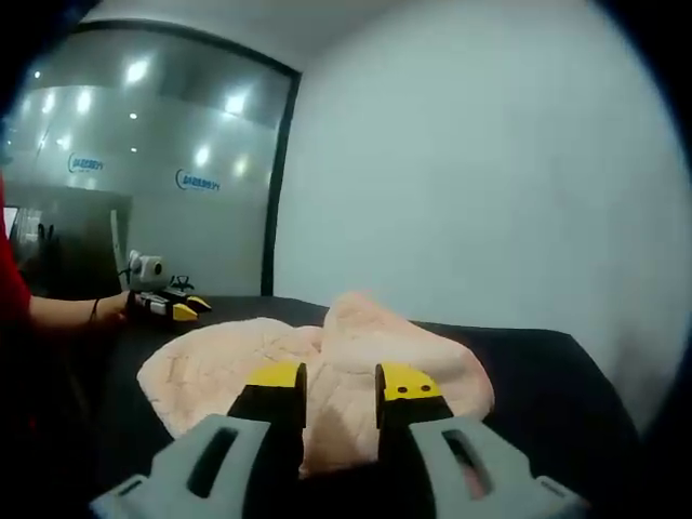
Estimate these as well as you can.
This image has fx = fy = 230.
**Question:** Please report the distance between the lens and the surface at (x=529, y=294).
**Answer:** 16.0 in

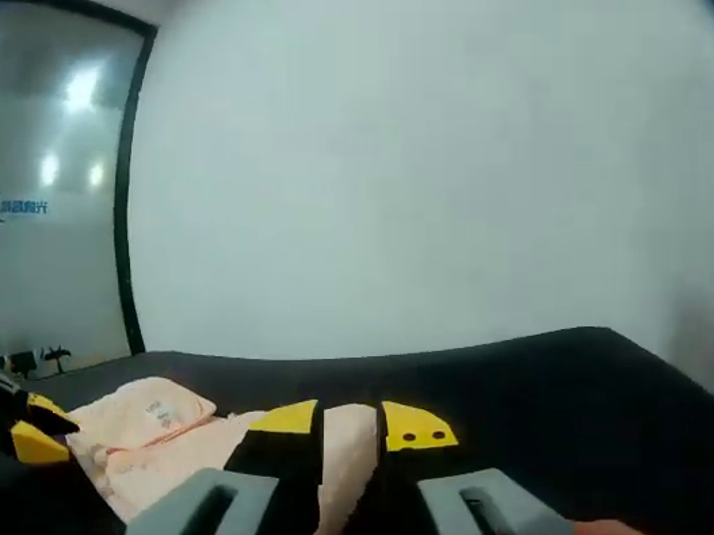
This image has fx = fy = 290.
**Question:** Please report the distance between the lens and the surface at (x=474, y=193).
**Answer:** 15.3 in

